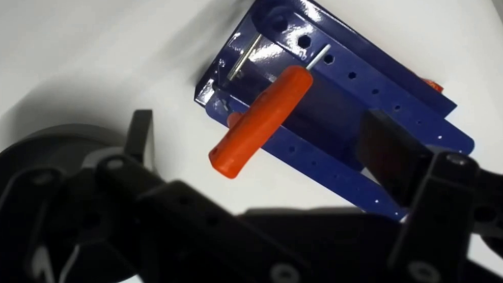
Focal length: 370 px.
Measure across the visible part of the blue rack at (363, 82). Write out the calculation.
Actual size ≈ 12.5 cm
Edges: (295, 168), (381, 50)
Size in pixels = √((381 - 295)² + (168 - 50)²) = 146 px
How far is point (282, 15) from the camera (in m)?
0.268
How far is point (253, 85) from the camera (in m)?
0.346
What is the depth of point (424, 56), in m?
0.350
